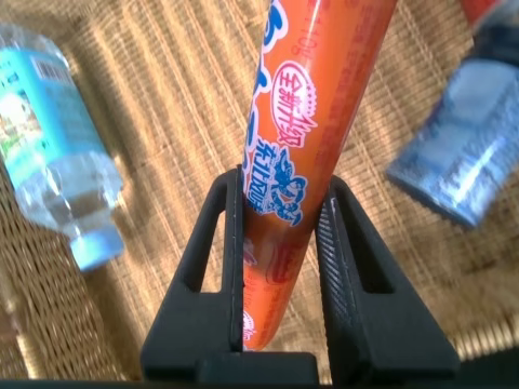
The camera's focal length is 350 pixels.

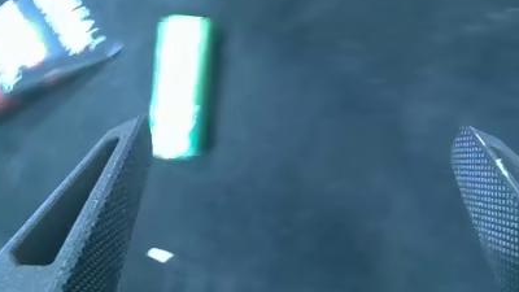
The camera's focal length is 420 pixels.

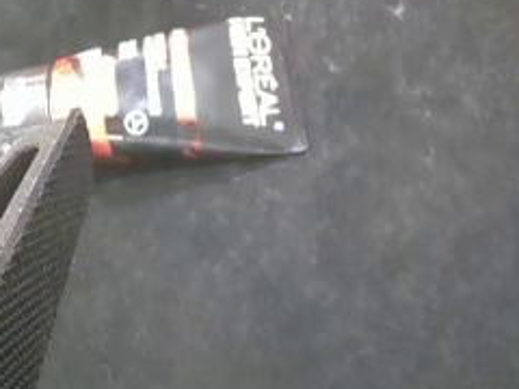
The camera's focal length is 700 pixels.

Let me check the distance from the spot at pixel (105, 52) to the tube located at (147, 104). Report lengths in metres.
~0.034 m
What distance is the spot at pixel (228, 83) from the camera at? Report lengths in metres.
~0.304 m
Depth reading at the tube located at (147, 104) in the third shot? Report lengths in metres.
~0.298 m
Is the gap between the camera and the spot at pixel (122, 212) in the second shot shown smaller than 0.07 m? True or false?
False
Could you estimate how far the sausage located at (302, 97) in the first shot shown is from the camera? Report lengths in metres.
~0.084 m
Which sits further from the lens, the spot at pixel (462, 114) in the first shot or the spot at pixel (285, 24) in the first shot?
The spot at pixel (462, 114) in the first shot
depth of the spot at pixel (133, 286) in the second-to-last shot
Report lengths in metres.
~0.303 m
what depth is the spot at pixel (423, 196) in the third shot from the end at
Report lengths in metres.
~0.160 m
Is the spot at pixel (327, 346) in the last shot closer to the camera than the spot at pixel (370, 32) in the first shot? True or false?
False
